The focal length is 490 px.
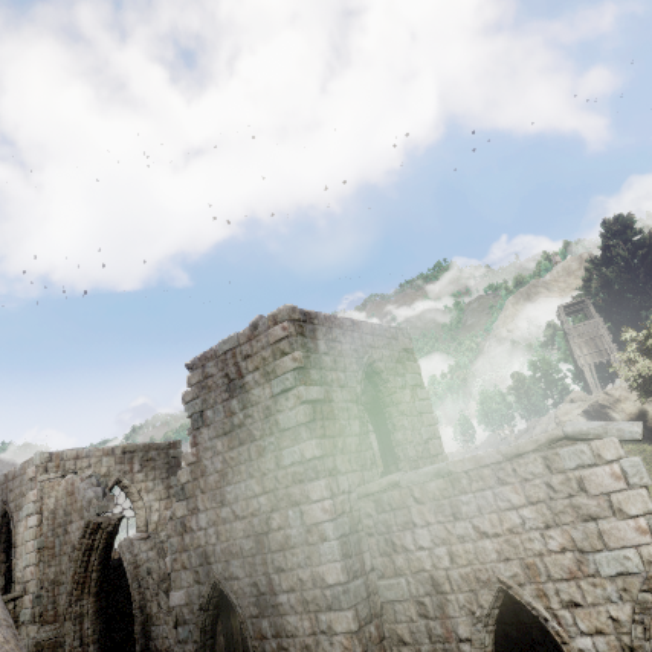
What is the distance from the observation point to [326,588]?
10.6 m

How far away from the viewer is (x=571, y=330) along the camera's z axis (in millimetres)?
45530

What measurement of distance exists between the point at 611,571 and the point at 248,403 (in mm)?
8380

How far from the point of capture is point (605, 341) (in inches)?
1742

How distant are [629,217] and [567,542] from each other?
46974 millimetres

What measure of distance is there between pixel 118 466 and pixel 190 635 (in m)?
9.83

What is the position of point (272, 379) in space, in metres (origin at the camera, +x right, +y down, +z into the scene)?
(-1.30, 1.31, 12.35)

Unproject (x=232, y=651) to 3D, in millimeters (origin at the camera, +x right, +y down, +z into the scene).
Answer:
(-2296, 8124, 13156)

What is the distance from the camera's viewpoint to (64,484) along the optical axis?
18.6 metres

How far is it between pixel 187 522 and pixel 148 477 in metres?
9.21

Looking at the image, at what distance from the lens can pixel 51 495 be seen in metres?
18.9

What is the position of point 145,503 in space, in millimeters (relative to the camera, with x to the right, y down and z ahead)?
(-7501, 7375, 21636)

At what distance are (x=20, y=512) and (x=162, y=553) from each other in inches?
299

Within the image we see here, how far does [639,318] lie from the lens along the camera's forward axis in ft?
175

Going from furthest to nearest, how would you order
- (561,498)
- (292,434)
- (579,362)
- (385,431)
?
(579,362) → (385,431) → (292,434) → (561,498)

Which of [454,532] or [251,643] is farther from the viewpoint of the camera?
[251,643]

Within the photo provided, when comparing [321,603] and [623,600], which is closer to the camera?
[623,600]

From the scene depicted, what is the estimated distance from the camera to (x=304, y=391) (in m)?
11.6

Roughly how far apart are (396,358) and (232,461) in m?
5.78

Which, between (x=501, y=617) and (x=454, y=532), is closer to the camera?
(x=454, y=532)

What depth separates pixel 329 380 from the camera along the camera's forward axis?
41.0 ft

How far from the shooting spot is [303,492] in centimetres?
1132

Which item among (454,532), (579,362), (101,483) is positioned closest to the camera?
(454,532)
